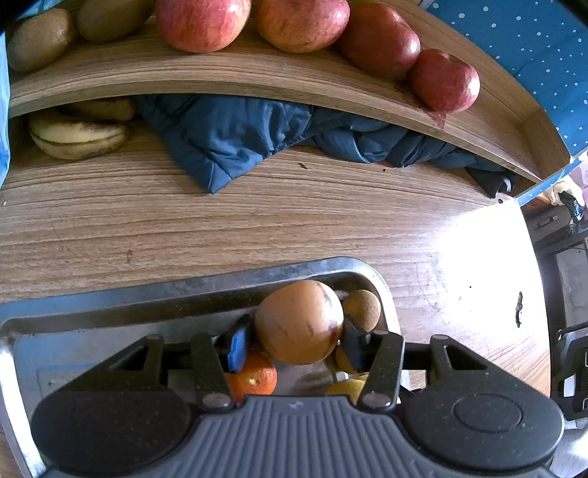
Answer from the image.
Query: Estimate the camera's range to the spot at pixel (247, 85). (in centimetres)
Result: Somewhere near 14.8 cm.
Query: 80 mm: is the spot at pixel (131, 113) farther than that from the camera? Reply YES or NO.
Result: YES
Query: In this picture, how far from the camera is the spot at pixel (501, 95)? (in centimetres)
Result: Around 25.3 cm.
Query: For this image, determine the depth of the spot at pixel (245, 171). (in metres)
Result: Roughly 0.198 m.
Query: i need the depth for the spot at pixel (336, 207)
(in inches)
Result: I'd estimate 8.6 in.
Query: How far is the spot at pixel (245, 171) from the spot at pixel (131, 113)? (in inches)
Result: Roughly 4.5 in in a straight line.
